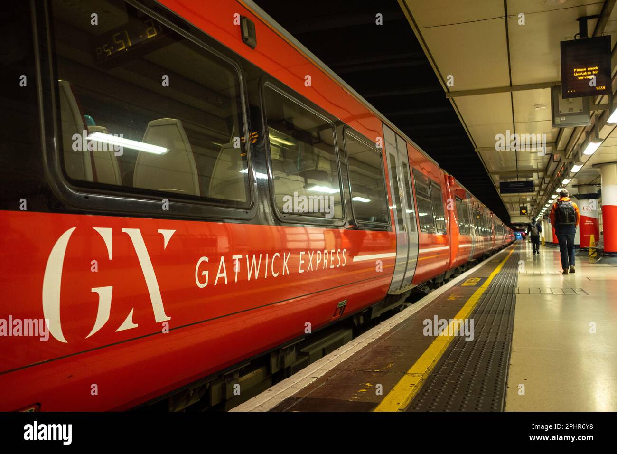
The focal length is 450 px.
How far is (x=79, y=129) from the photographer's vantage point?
187cm

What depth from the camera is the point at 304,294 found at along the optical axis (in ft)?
10.8

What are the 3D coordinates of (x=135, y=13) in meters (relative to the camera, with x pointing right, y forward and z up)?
(-0.82, 2.15, 1.01)

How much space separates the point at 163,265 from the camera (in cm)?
201

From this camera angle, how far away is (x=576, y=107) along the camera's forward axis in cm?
812

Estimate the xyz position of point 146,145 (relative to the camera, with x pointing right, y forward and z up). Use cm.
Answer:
(-79, 222, 40)

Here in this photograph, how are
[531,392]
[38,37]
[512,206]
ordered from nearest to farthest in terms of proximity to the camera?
[38,37] → [531,392] → [512,206]

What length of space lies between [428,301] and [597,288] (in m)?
3.16

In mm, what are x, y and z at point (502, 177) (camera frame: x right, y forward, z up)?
(9527, 22219, 2414)

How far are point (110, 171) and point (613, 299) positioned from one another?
6.73 metres

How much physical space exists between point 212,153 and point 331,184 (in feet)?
4.99

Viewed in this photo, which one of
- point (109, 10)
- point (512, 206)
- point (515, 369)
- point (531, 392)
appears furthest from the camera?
point (512, 206)

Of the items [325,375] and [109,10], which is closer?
[109,10]

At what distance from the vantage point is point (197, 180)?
247 centimetres

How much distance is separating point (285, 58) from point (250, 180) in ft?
3.77

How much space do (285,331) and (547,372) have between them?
185 centimetres

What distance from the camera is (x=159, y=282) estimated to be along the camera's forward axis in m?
2.00

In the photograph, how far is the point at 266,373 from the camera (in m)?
3.29

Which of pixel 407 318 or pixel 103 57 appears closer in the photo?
pixel 103 57

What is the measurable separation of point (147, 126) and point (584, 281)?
887 centimetres

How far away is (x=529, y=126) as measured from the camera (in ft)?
39.9

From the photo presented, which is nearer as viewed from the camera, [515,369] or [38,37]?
[38,37]

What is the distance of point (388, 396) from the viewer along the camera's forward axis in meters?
2.76
